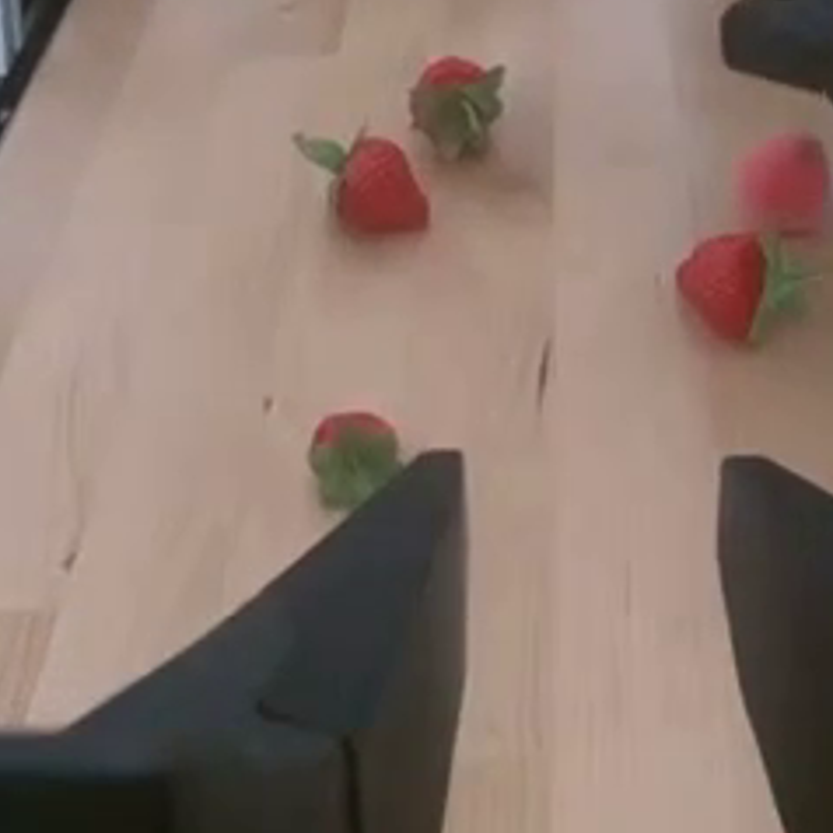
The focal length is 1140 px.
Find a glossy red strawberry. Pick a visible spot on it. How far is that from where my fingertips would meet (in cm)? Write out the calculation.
Where the fingertips would meet: at (601, 546), depth ≈ 10.9 cm
Glossy red strawberry: at (460, 89), depth ≈ 41.8 cm
Ahead = object depth - fingertip depth = 41.8 - 10.9 = 30.9 cm
Right of the fingertips ≈ -2.2 cm
Down from the fingertips ≈ -11.5 cm
Total distance = √(ahead² + right² + down²) = √(30.9² + (-2.2)² + (-11.5)²) = 33.0 cm
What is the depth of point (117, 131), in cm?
47.0
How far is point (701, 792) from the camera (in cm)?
26.9
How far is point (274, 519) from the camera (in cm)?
33.4
